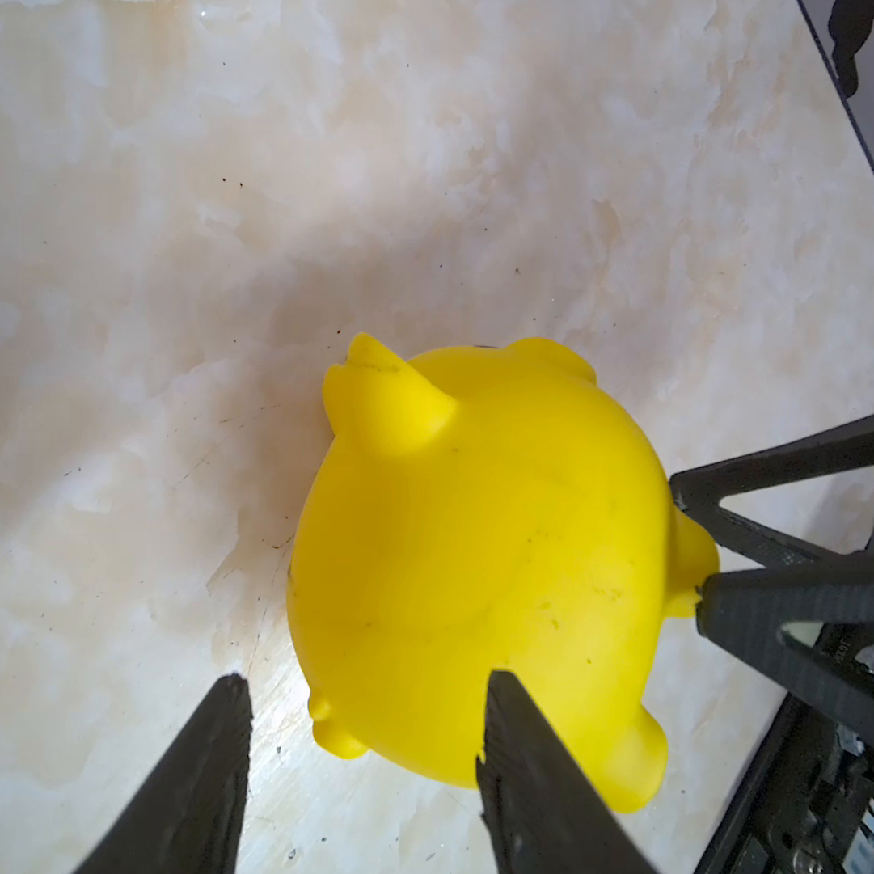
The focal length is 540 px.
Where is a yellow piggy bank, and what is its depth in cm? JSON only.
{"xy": [496, 540], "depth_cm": 12.2}
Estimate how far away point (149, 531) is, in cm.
18.1
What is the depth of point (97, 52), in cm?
17.7
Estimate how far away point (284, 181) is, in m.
0.20
